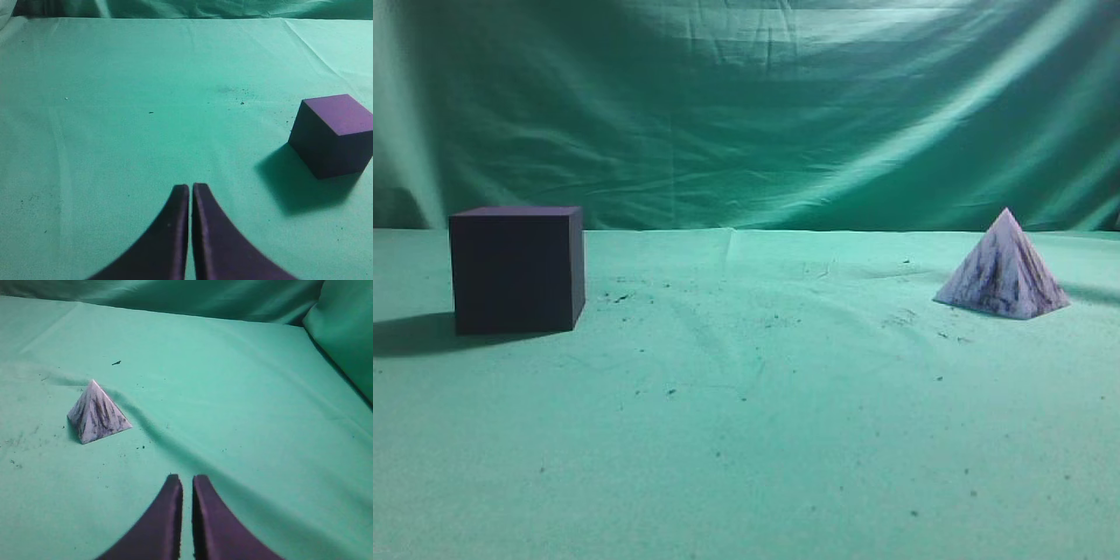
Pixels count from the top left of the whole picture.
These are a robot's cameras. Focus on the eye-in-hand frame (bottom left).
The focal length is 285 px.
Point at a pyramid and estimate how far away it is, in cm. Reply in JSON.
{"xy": [96, 413], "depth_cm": 31.8}
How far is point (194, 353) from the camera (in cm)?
49.0
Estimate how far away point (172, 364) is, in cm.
45.9
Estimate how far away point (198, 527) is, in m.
0.099
